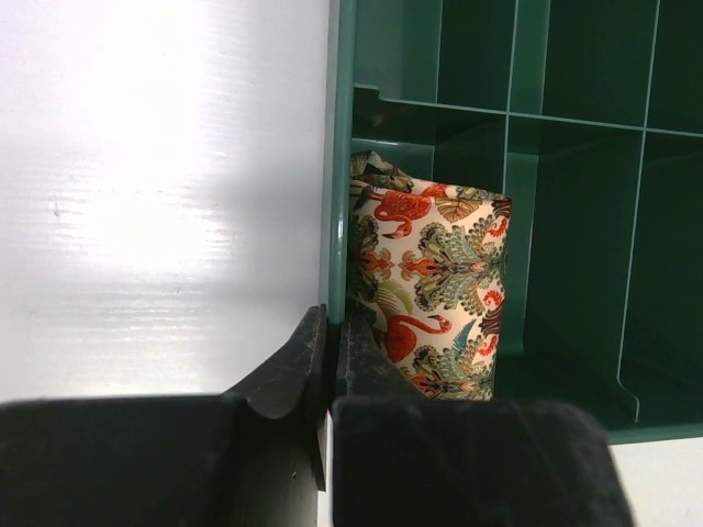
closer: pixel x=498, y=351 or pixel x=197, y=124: pixel x=197, y=124
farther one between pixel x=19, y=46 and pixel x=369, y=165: pixel x=19, y=46
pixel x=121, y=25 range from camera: 18.0 cm
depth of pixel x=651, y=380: 19.7 cm
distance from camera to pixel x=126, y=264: 19.1 cm
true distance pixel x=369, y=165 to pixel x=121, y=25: 12.9 cm
